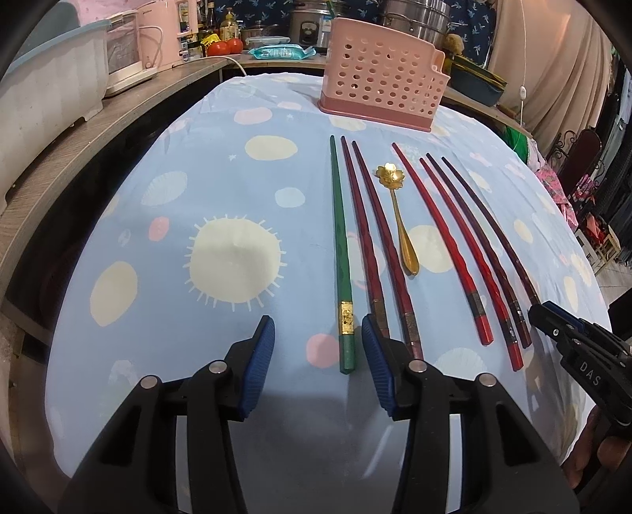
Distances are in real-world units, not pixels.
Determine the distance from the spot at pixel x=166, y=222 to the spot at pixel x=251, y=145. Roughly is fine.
Approx. 12 cm.
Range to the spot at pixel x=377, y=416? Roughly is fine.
Approx. 10 cm.
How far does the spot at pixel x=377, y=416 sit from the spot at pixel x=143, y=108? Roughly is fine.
Approx. 43 cm.
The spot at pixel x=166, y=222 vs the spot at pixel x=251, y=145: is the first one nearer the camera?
Yep.
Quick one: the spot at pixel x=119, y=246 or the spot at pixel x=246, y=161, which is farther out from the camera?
The spot at pixel x=246, y=161.
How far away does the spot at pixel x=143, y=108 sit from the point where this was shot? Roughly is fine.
Approx. 23 cm.
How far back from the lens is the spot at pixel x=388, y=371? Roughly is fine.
Approx. 8 cm.
